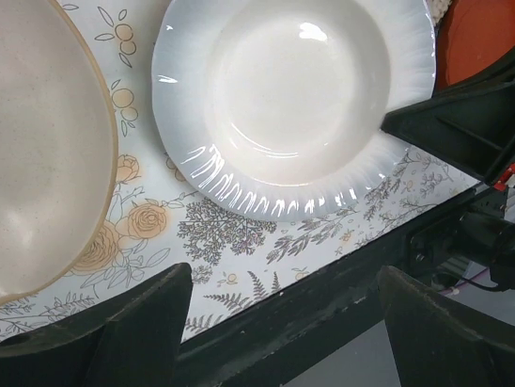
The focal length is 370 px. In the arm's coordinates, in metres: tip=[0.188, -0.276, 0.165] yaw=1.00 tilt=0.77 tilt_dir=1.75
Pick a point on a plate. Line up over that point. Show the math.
Plate: pixel (274, 91)
Spot straight below the gripper: (167, 191)
Error right in the image ≈ 0.074 m
Error up in the image ≈ 0.066 m
Image right, in the arm's axes = (cos(yaw), sin(yaw)) = (cos(1.00), sin(1.00)) = (0.540, 0.841)
Image up, in the arm's axes = (-sin(yaw), cos(yaw)) = (-0.841, 0.540)
Move = error right × image right + error up × image up = 0.074 × (0.540, 0.841) + 0.066 × (-0.841, 0.540) = (-0.016, 0.098) m
New position = tip + move = (0.188, -0.276) + (-0.016, 0.098) = (0.172, -0.178) m
Distance to move = √((-0.016)² + 0.098²) = 0.099 m
Already lined up (within 0.02 m)? 0.099 ≥ 0.02, so no
